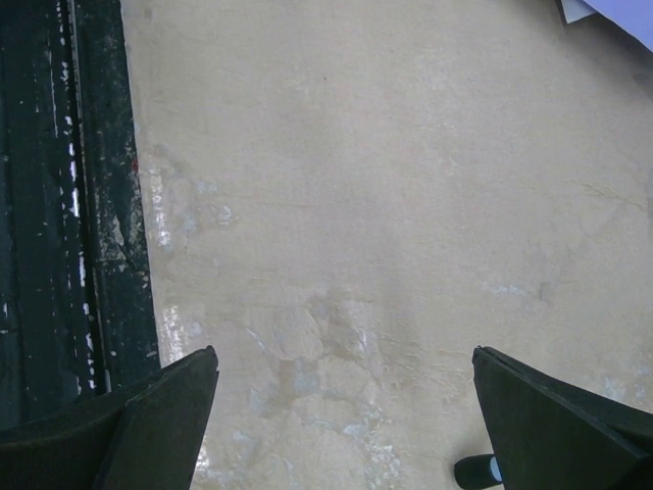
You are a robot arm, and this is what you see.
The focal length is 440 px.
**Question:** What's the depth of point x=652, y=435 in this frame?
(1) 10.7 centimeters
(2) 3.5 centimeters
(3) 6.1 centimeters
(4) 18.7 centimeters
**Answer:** (3)

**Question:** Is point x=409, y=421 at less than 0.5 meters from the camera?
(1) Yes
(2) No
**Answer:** (1)

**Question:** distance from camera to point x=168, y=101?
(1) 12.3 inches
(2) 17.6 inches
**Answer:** (1)

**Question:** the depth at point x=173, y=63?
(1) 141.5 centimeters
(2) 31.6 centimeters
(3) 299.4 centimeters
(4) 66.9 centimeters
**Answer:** (2)

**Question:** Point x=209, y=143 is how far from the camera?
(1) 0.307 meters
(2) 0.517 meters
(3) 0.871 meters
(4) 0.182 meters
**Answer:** (1)

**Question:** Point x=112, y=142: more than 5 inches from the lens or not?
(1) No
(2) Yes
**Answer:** (2)

